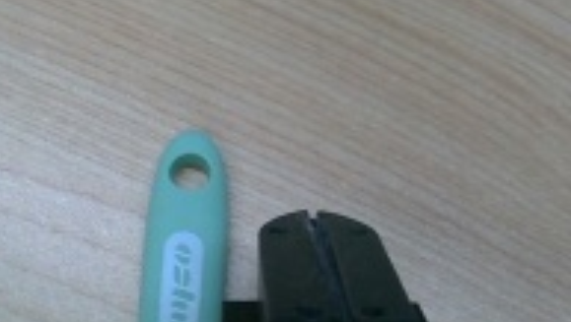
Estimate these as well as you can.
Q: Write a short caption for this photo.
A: A teal handle lies on a wood-grain surface beside a black gripper.
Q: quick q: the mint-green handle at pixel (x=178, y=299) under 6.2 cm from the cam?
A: nope
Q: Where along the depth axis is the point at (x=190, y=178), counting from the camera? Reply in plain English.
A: The distance between the lens and the point at (x=190, y=178) is 12.7 cm.
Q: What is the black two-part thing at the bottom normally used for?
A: Gripping and picking up objects
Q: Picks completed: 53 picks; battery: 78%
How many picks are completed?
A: 53 picks are completed.
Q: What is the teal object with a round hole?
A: It is the handle of a tool or utensil, with a pale label on it.
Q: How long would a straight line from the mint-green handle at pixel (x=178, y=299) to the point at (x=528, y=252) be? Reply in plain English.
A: The Euclidean distance from the mint-green handle at pixel (x=178, y=299) to the point at (x=528, y=252) measures 6.9 cm.
